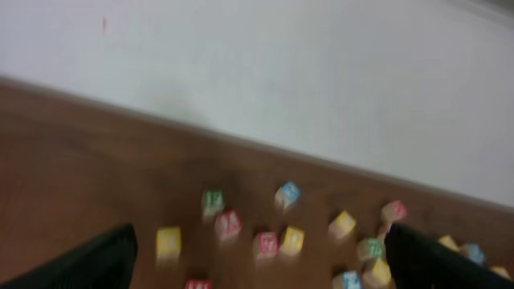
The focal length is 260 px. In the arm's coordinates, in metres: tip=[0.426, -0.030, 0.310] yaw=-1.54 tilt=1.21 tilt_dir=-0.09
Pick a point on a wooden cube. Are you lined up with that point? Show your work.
Wooden cube: at (341, 227)
Spot straight below the gripper: below the picture
Error right in the picture ≈ 0.245 m
Error up in the picture ≈ 0.163 m
Picture right, in the arm's axes = (cos(yaw), sin(yaw)) = (cos(-1.54), sin(-1.54)) = (0.031, -1.000)
Picture up, in the arm's axes = (-sin(yaw), cos(yaw)) = (1.000, 0.031)
Move = error right × picture right + error up × picture up = 0.245 × (0.031, -1.000) + 0.163 × (1.000, 0.031) = (0.171, -0.240) m
Goal = tip + move = (0.426, -0.030) + (0.171, -0.240) = (0.597, -0.270) m
Length of the move = √(0.171² + (-0.240)²) = 0.295 m
Lined up (within 0.02 m)? 0.295 ≥ 0.02, so no
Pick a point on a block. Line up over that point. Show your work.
Block: at (293, 237)
Spot straight below the gripper: below the picture
Error right in the picture ≈ 0.151 m
Error up in the picture ≈ 0.131 m
Picture right, in the arm's axes = (cos(yaw), sin(yaw)) = (cos(-1.54), sin(-1.54)) = (0.031, -1.000)
Picture up, in the arm's axes = (-sin(yaw), cos(yaw)) = (1.000, 0.031)
Move = error right × picture right + error up × picture up = 0.151 × (0.031, -1.000) + 0.131 × (1.000, 0.031) = (0.136, -0.147) m
Goal = tip + move = (0.426, -0.030) + (0.136, -0.147) = (0.562, -0.177) m
Length of the move = √(0.136² + (-0.147)²) = 0.200 m
Lined up before the move (within 0.02 m)? 0.200 ≥ 0.02, so no
